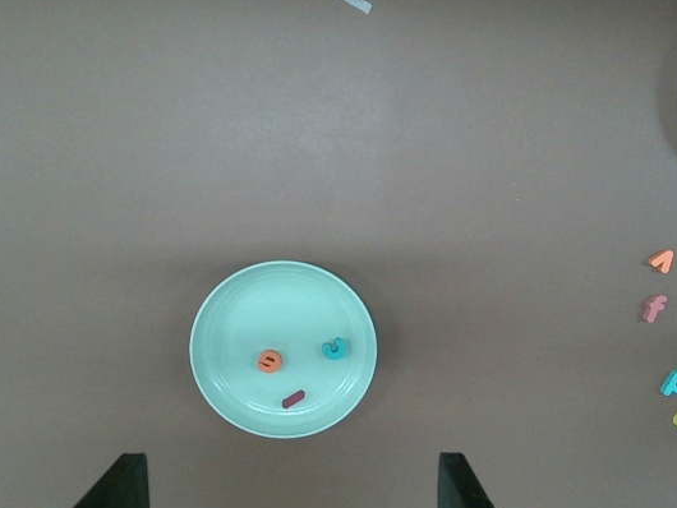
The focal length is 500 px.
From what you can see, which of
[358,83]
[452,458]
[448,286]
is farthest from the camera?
[448,286]

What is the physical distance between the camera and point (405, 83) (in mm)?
511

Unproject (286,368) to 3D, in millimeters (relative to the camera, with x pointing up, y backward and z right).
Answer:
(-127, -542, -58)

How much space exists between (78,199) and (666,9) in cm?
62.9

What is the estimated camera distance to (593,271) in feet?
1.81

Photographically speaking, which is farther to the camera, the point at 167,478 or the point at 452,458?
the point at 167,478

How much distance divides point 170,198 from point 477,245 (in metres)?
0.33

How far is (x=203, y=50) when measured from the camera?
0.49 m

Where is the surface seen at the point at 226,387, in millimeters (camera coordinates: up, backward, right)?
(-147, -536, -124)

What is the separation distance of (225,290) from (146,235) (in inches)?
4.01

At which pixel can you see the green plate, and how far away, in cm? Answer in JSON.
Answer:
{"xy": [226, 349], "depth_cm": 53.4}

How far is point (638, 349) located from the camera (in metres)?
0.57

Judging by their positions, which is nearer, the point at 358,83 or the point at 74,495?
the point at 358,83

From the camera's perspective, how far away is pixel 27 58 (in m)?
0.48

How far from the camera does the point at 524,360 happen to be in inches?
22.16

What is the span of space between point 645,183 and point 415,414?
0.36 metres

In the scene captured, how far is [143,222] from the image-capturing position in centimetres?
51.3

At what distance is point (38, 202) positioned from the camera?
0.50m
